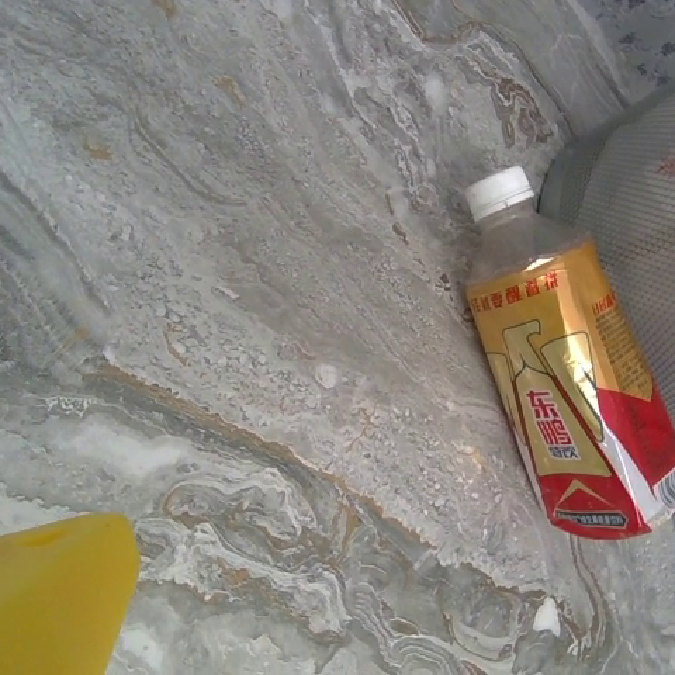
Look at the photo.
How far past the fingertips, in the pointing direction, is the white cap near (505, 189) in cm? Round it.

19 cm

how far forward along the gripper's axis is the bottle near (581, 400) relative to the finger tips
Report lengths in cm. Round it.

14 cm

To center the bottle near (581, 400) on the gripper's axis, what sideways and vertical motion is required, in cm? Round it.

8 cm right; 6 cm down

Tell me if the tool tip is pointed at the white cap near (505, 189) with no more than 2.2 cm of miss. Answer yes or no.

no

